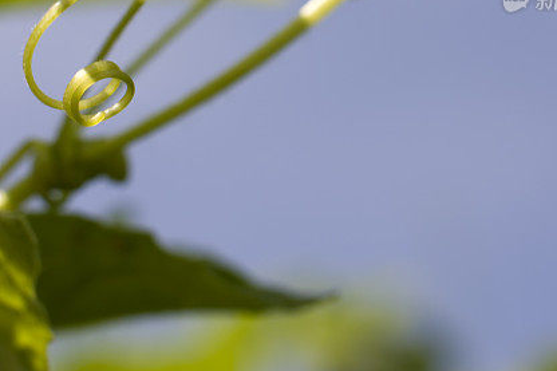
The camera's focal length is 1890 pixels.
Quick one: depth of the point at (38, 166) in cm? Return JSON. Answer: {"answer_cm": 26.8}
What's the distance to the backlit leaf at (135, 275) from the camera position in cm? Return JSON. Answer: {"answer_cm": 27.4}
Determine whether the point at (113, 269) is positioned at a distance of less than 47 centimeters from the camera. Return JSON. Answer: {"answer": true}
Tell me the distance from the viewpoint to the point at (209, 291). I need it in cm. Return JSON. Answer: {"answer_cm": 27.1}
Need depth of the point at (106, 287) from the camera. I need it in cm. Return JSON. Answer: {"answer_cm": 27.4}
